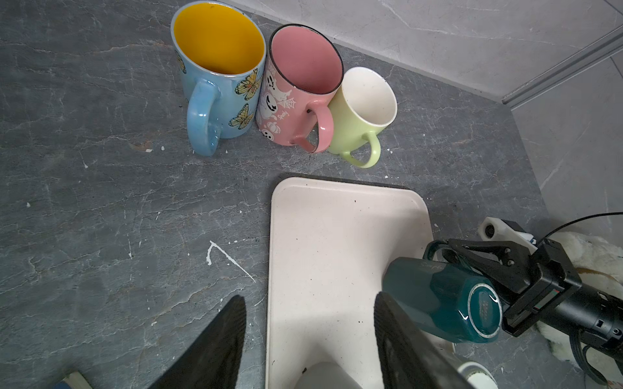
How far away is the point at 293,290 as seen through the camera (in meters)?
0.268

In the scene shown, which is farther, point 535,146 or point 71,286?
point 535,146

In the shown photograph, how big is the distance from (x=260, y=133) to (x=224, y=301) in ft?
0.689

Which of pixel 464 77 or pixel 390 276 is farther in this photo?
pixel 464 77

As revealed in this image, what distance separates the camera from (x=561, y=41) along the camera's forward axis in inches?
19.48

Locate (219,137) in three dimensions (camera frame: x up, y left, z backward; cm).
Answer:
(5.6, 11.4, -27.0)

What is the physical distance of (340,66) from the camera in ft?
0.834

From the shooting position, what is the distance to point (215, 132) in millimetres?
265

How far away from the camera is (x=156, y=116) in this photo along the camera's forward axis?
0.907 ft

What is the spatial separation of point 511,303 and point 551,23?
567 millimetres

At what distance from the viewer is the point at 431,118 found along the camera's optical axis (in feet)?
1.576

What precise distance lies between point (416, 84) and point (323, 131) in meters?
0.387

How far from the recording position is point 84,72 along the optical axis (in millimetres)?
263

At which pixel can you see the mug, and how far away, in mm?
(437, 296), 240 mm

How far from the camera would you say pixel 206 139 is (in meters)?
0.215

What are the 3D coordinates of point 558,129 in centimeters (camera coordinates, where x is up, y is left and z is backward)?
(13.8, -65.3, -57.4)

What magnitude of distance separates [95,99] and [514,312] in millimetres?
538
